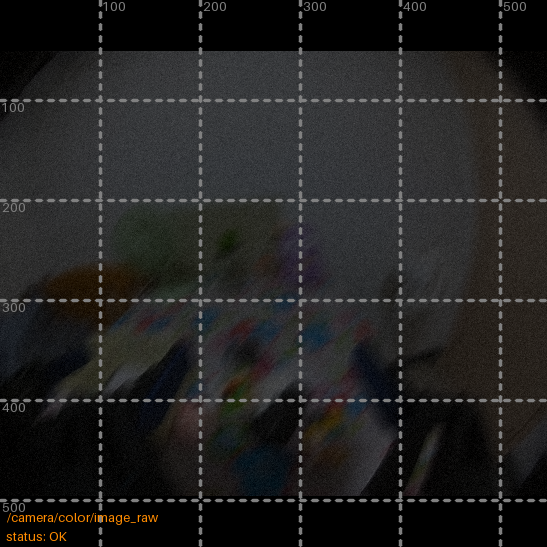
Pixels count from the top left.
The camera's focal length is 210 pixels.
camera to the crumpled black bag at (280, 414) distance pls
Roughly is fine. ~9 in
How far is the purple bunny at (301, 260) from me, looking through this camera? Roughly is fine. ~26 in
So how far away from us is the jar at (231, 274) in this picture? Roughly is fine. ~26 in
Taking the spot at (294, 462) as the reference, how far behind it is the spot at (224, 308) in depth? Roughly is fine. ~16 in
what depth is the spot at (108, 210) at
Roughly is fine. ~26 in
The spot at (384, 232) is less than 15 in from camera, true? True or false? false
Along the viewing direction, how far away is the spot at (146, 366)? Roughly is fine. ~13 in
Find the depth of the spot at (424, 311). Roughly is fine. ~24 in
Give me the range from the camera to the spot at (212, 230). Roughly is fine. ~29 in
